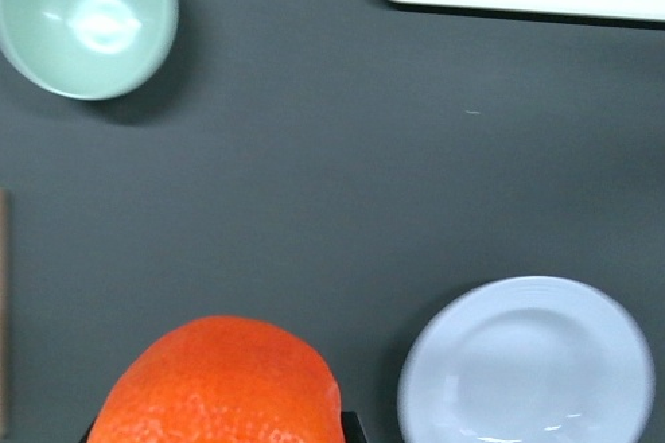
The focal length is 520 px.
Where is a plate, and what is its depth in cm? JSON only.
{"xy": [528, 384], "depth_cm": 48.6}
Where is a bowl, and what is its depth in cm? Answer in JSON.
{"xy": [82, 6], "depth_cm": 42.6}
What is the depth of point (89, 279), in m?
0.476
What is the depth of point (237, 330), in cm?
14.6
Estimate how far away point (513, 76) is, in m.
0.446
